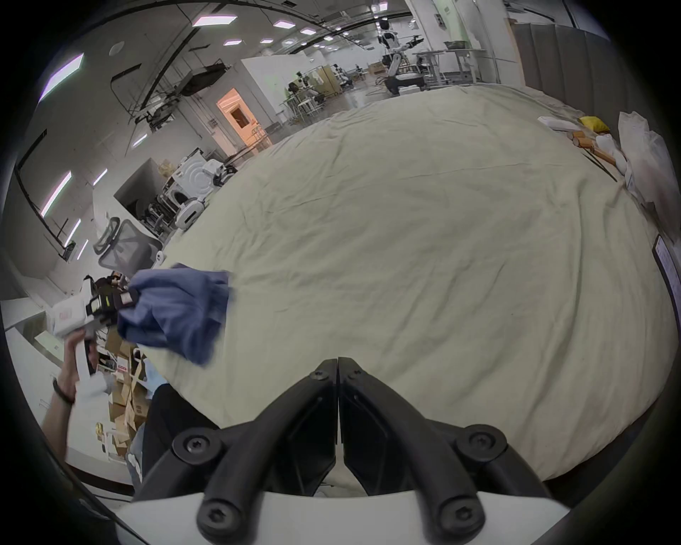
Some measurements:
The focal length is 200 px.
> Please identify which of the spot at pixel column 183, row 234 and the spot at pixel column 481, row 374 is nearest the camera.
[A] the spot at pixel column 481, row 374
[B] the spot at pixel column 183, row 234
[A]
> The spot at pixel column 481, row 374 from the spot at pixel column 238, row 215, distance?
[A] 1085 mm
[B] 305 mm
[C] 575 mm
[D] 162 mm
[C]
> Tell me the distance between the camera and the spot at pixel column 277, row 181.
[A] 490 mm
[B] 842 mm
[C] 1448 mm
[A]
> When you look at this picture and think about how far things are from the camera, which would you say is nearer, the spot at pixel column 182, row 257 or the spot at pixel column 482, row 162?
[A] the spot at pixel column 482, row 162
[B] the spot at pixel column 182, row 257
[A]
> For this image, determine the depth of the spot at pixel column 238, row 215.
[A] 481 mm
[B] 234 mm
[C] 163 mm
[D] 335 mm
[A]
